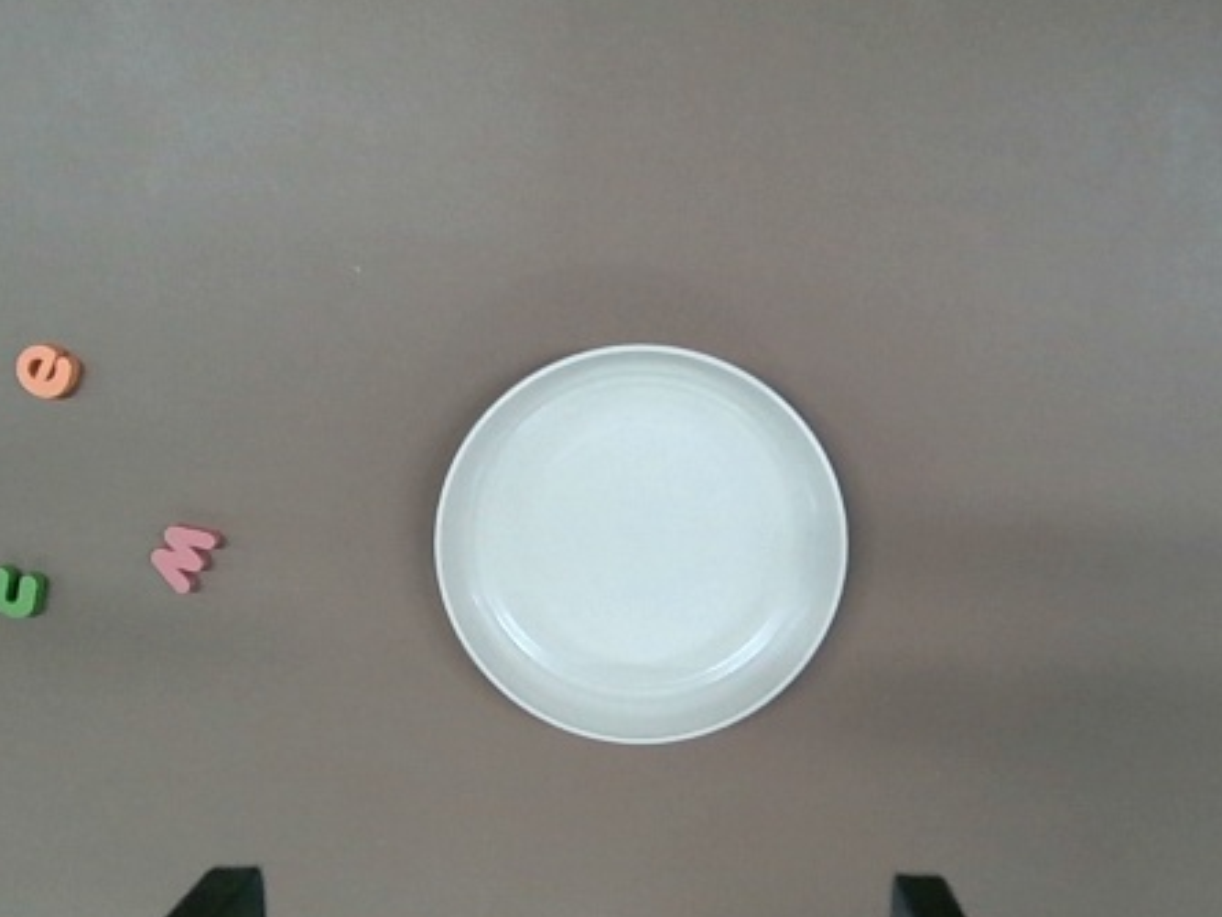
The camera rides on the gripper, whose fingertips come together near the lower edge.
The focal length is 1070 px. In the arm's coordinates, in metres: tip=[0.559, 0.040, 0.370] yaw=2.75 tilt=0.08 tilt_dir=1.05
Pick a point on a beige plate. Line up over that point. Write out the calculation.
Beige plate: at (643, 542)
Where the gripper would land: (635, 487)
Offset right in the picture ≈ 0.004 m
Offset up in the picture ≈ -0.028 m
Picture right, in the arm's axes = (cos(yaw), sin(yaw)) = (cos(2.75), sin(2.75)) = (-0.924, 0.382)
Picture up, in the arm's axes = (-sin(yaw), cos(yaw)) = (-0.382, -0.924)
Move = offset right · picture right + offset up · picture up = 0.004 · (-0.924, 0.382) + (-0.028) · (-0.382, -0.924) = (0.007, 0.027) m
Target = tip + move = (0.559, 0.040) + (0.007, 0.027) = (0.566, 0.067) m
Length of the move = √(0.007² + 0.027²) = 0.028 m
Lined up to begin with (within 0.02 m)? 0.028 ≥ 0.02, so no
